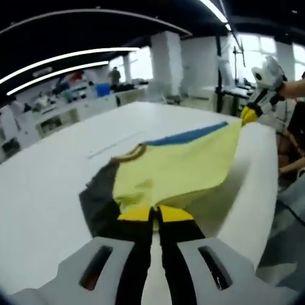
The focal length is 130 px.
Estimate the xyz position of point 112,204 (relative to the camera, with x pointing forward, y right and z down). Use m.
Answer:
(0.269, -0.086, 0.114)

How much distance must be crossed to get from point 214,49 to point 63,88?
19.446 feet

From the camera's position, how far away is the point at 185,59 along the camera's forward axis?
153.10 inches

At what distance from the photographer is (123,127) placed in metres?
0.68

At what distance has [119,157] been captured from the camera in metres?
0.43

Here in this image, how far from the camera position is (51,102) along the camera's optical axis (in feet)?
13.48

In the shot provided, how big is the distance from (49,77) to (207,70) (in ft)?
20.15

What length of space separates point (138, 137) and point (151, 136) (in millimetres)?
54

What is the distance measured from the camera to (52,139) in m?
0.69

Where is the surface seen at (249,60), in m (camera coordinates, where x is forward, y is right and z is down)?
(2.526, 2.896, -2.728)

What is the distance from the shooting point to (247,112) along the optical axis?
280mm

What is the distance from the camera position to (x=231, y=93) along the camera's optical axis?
71.2 cm

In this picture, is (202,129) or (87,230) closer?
(87,230)

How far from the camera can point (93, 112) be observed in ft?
7.11

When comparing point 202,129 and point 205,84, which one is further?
point 205,84

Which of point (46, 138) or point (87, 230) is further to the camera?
point (46, 138)

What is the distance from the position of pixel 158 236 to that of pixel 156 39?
191.41 inches
